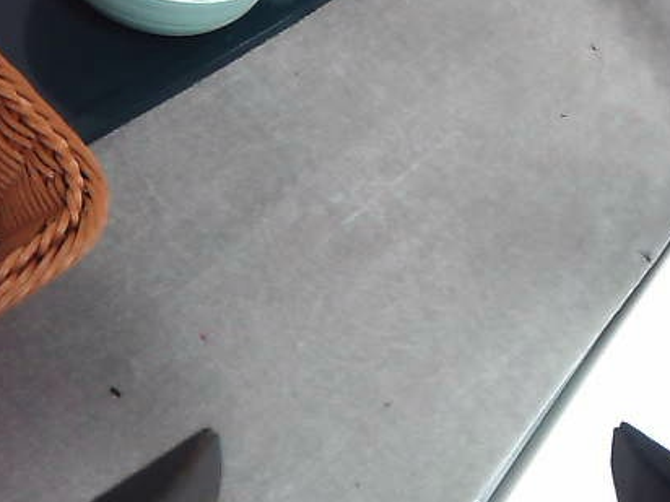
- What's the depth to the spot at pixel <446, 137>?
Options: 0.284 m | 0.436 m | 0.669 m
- 0.436 m
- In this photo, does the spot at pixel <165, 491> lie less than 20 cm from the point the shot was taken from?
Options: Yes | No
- Yes
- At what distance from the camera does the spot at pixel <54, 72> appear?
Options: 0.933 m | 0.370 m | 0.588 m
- 0.370 m
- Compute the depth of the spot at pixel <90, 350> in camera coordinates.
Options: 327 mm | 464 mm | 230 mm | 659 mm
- 327 mm
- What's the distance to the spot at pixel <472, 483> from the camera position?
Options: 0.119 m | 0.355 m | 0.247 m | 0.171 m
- 0.355 m
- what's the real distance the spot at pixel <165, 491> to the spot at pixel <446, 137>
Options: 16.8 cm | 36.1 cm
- 36.1 cm
